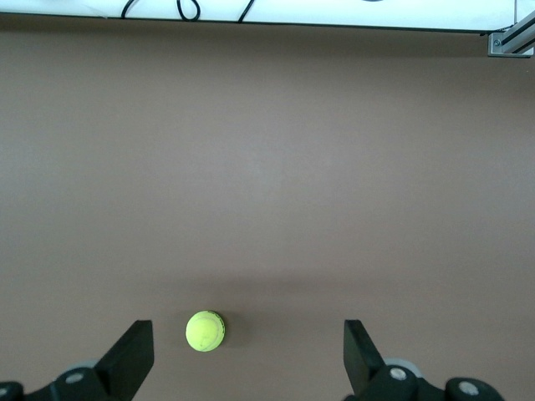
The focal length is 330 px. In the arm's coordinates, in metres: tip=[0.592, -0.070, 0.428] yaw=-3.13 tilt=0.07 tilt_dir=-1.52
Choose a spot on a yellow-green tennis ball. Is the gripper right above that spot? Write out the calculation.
Yellow-green tennis ball: pixel (205, 329)
Spot straight below the gripper: (265, 234)
Offset right in the image ≈ -0.105 m
Offset up in the image ≈ -0.154 m
Image right, in the arm's axes = (cos(yaw), sin(yaw)) = (cos(-3.13), sin(-3.13)) = (-1.000, -0.012)
Image up, in the arm's axes = (-sin(yaw), cos(yaw)) = (0.012, -1.000)
Move = offset right × image right + offset up × image up = -0.105 × (-1.000, -0.012) + (-0.154) × (0.012, -1.000) = (0.103, 0.155) m
Target = tip + move = (0.592, -0.070) + (0.103, 0.155) = (0.695, 0.085) m
Distance to move = √(0.103² + 0.155²) = 0.186 m
Lined up (within 0.02 m)? 0.186 ≥ 0.02, so no
